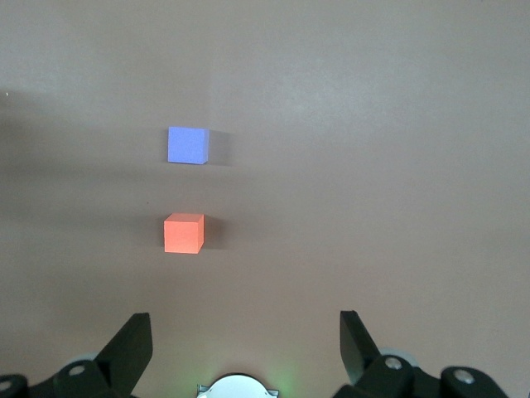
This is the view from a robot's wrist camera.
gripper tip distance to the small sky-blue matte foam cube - 43.0 centimeters
